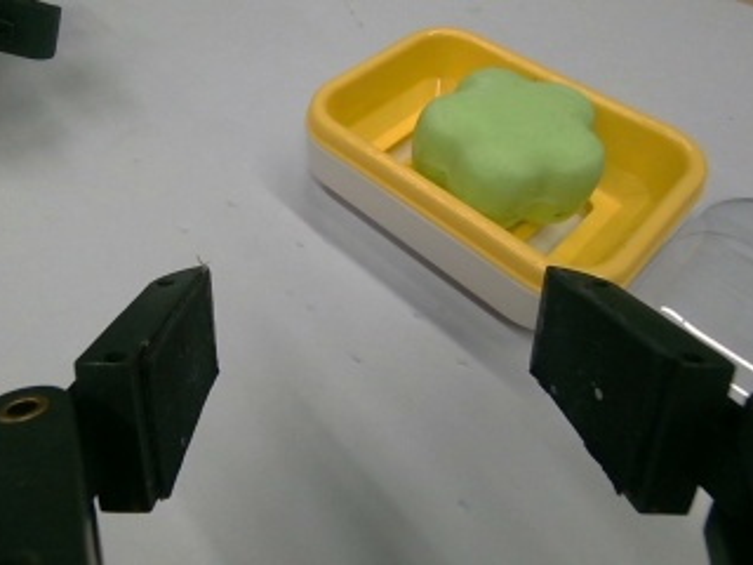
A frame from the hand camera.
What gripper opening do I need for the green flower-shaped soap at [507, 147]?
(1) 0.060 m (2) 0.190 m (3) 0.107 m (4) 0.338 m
1
